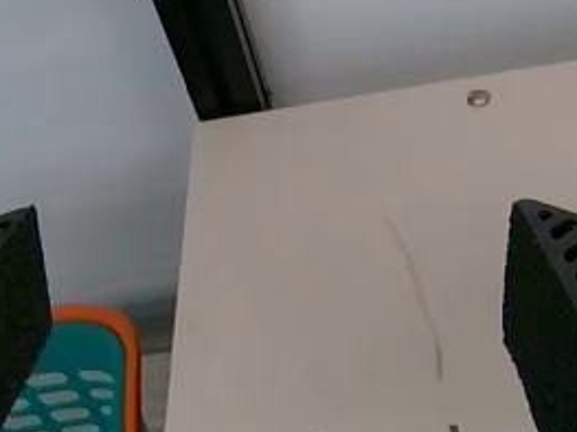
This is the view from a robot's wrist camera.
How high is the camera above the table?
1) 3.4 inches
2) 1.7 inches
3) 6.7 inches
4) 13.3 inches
4
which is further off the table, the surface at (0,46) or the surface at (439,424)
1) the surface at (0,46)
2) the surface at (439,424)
1
